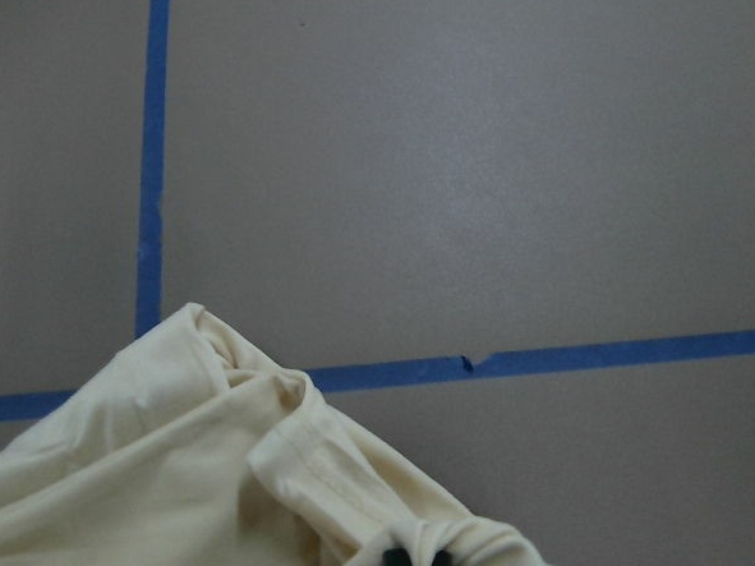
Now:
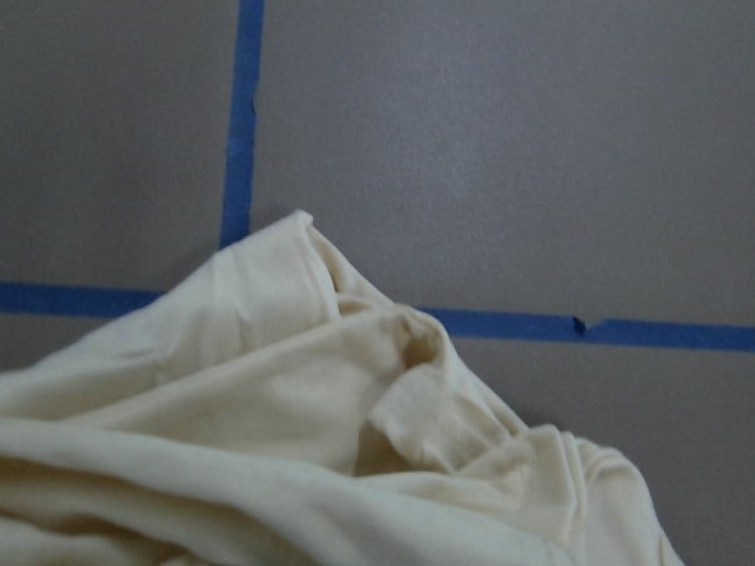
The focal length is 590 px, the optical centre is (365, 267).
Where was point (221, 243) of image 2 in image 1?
[136, 337]
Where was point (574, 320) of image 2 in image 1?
[462, 359]
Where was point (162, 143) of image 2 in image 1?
[82, 258]
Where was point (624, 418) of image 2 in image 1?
[518, 445]
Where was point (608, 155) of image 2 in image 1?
[487, 200]
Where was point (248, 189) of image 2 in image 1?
[158, 286]
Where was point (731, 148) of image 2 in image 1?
[609, 173]
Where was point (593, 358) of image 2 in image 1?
[484, 392]
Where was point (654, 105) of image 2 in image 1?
[530, 146]
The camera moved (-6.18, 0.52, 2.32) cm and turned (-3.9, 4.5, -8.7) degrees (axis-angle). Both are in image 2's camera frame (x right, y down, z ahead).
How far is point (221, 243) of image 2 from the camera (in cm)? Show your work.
Same point in image 1: (136, 337)
Lens distortion: small
Corrected for the turn = (136, 337) rotated by (3.9, -4.5, 8.7) degrees = (77, 258)
Shift in x = 77 − 221 = -144 px
Pixels from centre = 77 − 365 = -288 px
Depth = (focal length × move right − pixels from centre × move ahead) / shift = (590 × (-6.18) − (-288) × 2.32) / (-144) = (-3646.2 − (-668.16)) / (-144) = -2978.04 / (-144) = 20.7 cm
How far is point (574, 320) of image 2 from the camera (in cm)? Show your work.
Same point in image 1: (462, 359)
Lens distortion: small
Corrected for the turn = (462, 359) rotated by (3.9, -4.5, 8.7) degrees = (403, 328)
Shift in x = 403 − 574 = -171 px
Pixels from centre = 403 − 365 = 38 px
Depth = (focal length × move right − pixels from centre × move ahead) / shift = (590 × (-6.18) − 38 × 2.32) / (-171) = (-3646.2 − 88.16) / (-171) = -3734.36 / (-171) = 21.8 cm
